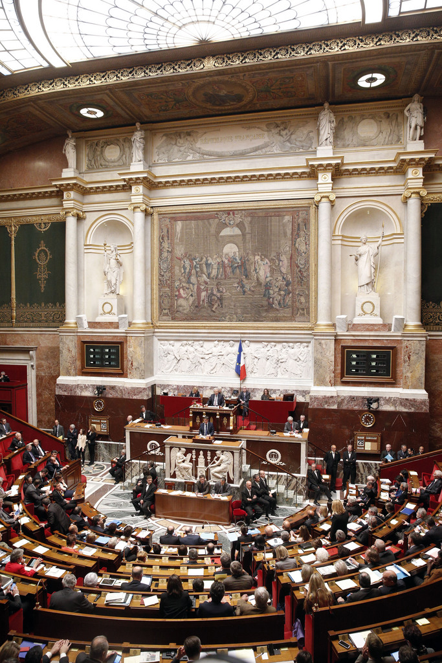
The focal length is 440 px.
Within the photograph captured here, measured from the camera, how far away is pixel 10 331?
20.5 metres

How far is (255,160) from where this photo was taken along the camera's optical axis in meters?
18.1

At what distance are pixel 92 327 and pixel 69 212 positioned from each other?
5204 mm

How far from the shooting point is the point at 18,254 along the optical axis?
20.5 metres

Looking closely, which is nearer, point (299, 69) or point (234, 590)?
point (234, 590)

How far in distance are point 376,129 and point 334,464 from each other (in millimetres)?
12783

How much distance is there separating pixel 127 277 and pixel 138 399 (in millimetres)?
5622

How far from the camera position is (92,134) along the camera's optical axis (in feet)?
64.1

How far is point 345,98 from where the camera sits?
16.9m

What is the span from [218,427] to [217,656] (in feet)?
32.7

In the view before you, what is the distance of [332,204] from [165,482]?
12052 mm

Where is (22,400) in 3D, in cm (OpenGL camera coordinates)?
(-905, -315, -1998)

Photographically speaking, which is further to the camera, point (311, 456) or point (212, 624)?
point (311, 456)

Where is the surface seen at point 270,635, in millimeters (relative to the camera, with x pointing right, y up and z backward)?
(641, -3959, -5699)

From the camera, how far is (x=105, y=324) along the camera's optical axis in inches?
759

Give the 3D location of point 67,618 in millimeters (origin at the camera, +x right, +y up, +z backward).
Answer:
(-2037, -3812, -5809)

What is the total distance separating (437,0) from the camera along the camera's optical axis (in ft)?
42.2

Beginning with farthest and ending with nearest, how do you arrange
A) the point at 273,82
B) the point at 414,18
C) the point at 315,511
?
the point at 273,82 → the point at 414,18 → the point at 315,511

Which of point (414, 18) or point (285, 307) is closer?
point (414, 18)

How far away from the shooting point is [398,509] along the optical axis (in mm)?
10828

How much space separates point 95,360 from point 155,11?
12.8 m

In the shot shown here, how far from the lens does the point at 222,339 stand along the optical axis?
60.4 ft

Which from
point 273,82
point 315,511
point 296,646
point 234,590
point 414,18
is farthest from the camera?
point 273,82
